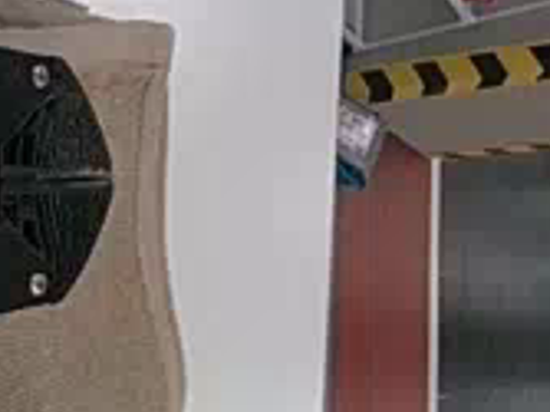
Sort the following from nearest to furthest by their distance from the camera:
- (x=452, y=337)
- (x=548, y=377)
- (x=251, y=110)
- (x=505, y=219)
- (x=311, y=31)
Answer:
(x=251, y=110), (x=311, y=31), (x=452, y=337), (x=505, y=219), (x=548, y=377)

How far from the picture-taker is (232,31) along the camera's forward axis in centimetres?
46.2

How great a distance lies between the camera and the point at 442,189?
3.262 metres

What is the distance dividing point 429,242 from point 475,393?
909mm

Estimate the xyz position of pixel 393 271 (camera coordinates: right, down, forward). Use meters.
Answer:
(0.464, 0.254, 2.754)

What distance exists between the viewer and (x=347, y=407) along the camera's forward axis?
2.381 meters

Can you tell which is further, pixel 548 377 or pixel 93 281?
pixel 548 377

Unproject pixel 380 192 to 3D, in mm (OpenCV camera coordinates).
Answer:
(403, -51, 2686)

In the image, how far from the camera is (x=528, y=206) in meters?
4.650

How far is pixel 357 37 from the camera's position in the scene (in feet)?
7.521

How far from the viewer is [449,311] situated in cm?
325.3

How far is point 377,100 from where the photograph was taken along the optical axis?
234.7 cm

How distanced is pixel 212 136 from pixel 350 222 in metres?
2.063

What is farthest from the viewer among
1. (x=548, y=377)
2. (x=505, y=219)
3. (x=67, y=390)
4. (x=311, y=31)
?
(x=548, y=377)

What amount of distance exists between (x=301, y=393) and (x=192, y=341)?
122 mm

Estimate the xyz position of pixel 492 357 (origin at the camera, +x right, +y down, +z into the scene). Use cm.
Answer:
(116.6, 81.0, 375.7)

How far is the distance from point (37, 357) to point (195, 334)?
13.4cm

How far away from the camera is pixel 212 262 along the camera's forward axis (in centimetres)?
43.2

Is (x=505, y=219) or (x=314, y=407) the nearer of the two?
(x=314, y=407)

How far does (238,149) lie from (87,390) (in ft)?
0.652

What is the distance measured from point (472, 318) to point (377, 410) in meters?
1.164

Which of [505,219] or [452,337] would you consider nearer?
[452,337]

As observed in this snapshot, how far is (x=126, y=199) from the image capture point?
323mm
